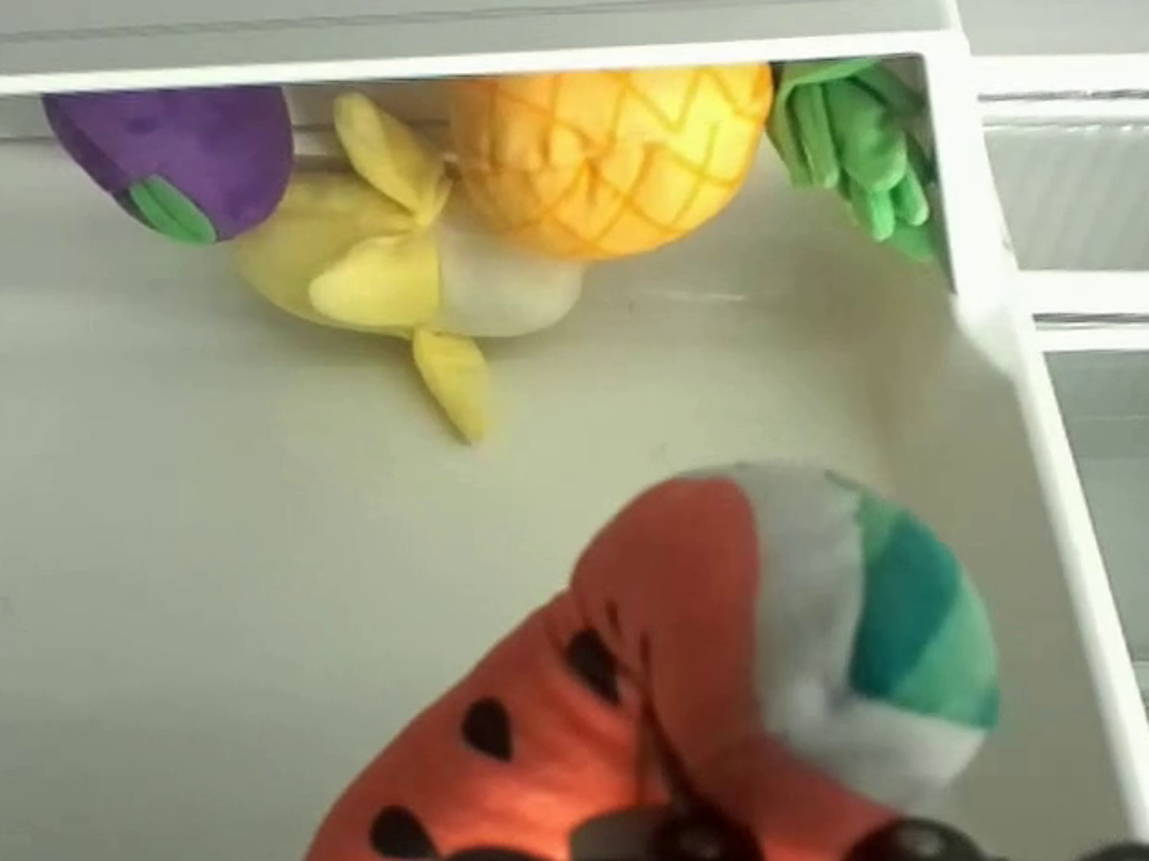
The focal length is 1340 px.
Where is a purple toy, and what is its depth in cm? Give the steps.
Location: (182, 151)
Edges: (87, 170), (292, 161)
Size in pixels = sqrt((292 - 87)^2 + (170 - 161)^2) = 205 px
Real size ≈ 6.6 cm
Distance from the camera = focal length * real size / size in pixels = 1340 * 6.6 / 205 = 43.1 cm
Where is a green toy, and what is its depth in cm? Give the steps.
Location: (842, 127)
Edges: (784, 165), (931, 158)
Size in pixels = sqrt((931 - 784)^2 + (165 - 158)^2) = 147 px
Real size ≈ 4.4 cm
Distance from the camera = focal length * real size / size in pixels = 1340 * 4.4 / 147 = 40.1 cm
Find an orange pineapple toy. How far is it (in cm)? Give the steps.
Location: (605, 154)
Edges: (461, 171), (754, 158)
Size in pixels = sqrt((754 - 461)^2 + (171 - 158)^2) = 293 px
Real size ≈ 8.8 cm
Distance from the camera = focal length * real size / size in pixels = 1340 * 8.8 / 293 = 40.2 cm
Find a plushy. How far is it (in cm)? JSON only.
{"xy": [759, 645], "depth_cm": 13.9}
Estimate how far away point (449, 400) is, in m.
0.48
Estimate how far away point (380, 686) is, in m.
0.44
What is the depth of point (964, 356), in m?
0.41
